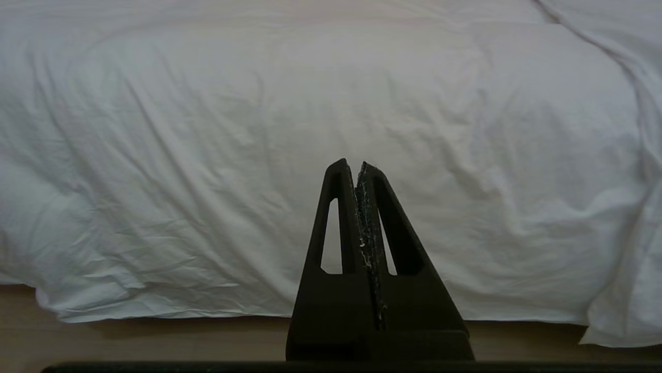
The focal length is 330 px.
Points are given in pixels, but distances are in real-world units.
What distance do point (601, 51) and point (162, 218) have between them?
2.274 feet

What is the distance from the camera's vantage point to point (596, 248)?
0.460 m

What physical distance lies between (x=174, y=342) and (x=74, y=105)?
532mm

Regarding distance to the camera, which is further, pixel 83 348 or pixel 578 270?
pixel 83 348

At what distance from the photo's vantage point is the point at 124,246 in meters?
0.523

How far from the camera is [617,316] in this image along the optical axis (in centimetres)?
47.1

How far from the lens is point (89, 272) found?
0.557 m

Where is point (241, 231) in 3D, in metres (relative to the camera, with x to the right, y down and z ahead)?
(-0.137, 0.068, 0.501)

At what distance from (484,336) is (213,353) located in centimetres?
56.7

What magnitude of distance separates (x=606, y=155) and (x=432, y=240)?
0.247m

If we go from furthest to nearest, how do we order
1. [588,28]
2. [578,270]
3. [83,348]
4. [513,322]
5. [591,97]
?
1. [83,348]
2. [513,322]
3. [588,28]
4. [578,270]
5. [591,97]

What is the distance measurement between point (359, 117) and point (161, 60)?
0.301 metres

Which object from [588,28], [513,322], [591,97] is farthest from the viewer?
[513,322]

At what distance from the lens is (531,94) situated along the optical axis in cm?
43.8

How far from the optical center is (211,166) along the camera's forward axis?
1.551 ft

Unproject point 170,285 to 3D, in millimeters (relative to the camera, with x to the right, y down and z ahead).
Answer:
(-268, 163, 548)

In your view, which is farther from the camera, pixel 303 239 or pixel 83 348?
pixel 83 348

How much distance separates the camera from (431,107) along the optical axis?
448 millimetres

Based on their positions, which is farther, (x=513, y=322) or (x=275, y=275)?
(x=513, y=322)

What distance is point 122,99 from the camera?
470 millimetres

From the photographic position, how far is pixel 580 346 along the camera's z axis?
0.630 m

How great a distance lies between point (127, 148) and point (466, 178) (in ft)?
1.575

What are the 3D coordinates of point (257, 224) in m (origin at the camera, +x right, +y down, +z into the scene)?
(-0.112, 0.056, 0.499)
